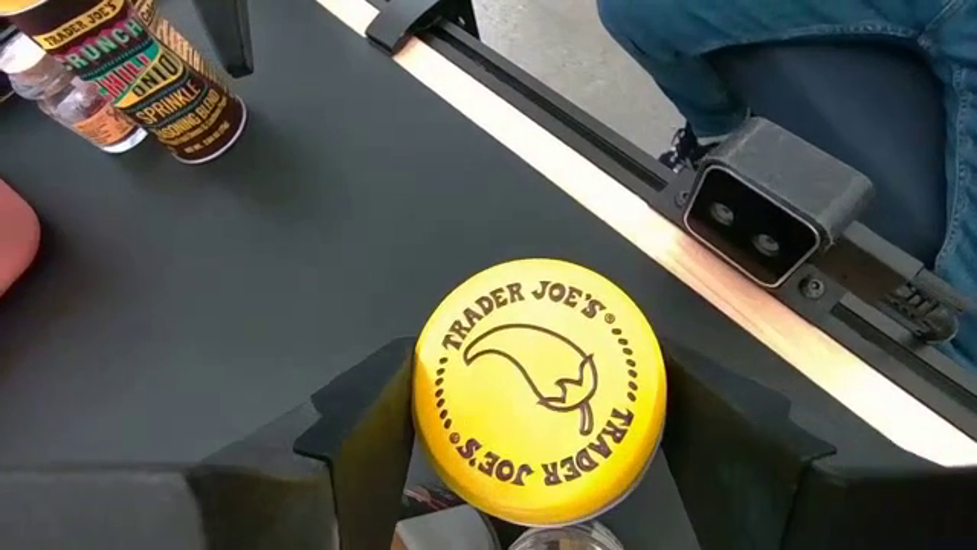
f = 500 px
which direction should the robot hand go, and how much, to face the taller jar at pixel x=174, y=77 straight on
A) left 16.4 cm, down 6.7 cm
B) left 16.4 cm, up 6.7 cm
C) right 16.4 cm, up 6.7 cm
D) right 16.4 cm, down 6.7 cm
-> B
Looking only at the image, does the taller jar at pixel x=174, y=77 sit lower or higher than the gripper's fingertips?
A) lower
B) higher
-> B
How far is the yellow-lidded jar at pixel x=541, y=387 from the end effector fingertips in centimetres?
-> 2.1 cm
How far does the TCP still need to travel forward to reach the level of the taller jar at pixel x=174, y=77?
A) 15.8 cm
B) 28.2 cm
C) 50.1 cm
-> A
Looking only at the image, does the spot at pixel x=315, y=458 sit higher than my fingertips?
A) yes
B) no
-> B
